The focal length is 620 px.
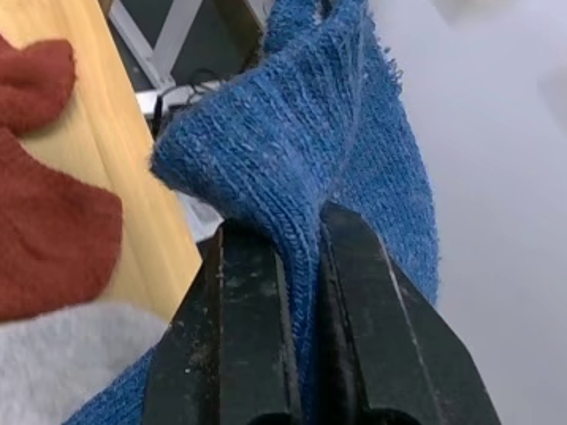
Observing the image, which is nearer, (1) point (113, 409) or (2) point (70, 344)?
(1) point (113, 409)

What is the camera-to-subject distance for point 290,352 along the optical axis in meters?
0.066

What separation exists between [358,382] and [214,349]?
1.5 cm

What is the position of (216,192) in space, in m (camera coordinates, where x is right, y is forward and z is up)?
(-0.009, 0.079, 0.003)

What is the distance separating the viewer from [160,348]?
68 millimetres

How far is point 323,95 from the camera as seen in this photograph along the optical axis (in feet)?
0.328

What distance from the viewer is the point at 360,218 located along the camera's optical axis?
83 mm

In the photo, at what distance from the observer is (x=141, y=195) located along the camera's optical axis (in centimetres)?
31.3

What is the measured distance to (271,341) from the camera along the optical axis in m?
0.066

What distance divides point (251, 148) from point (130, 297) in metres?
0.208

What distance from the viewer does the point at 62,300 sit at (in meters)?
0.252

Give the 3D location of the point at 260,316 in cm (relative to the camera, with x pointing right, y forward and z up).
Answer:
(-0.3, 6.8, -1.1)

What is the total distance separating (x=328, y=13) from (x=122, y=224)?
199 millimetres

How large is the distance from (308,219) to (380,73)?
0.060 meters

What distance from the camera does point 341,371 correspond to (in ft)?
0.222

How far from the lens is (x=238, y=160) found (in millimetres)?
80

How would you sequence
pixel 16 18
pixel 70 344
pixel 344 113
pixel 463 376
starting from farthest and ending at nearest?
pixel 16 18, pixel 70 344, pixel 344 113, pixel 463 376

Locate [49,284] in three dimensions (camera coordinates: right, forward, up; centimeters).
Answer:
(-9.7, 25.3, -3.0)

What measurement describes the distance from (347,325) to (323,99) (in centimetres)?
4.3

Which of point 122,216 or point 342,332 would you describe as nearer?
point 342,332

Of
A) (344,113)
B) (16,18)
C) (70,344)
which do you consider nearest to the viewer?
(344,113)

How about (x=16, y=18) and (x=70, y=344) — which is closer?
(x=70, y=344)

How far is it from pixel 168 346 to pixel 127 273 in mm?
220
